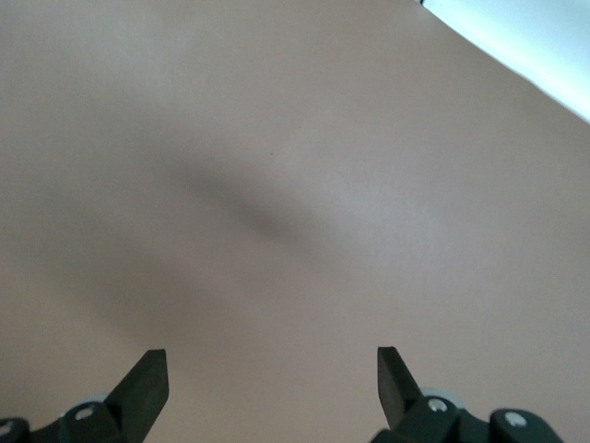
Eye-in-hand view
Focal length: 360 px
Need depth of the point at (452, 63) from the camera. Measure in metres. 0.494 m
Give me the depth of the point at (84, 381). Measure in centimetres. 56.1 cm
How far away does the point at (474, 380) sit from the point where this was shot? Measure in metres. 0.512 m
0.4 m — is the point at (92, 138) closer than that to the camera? No
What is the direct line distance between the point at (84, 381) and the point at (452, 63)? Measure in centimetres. 73.3 cm
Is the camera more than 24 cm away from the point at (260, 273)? Yes
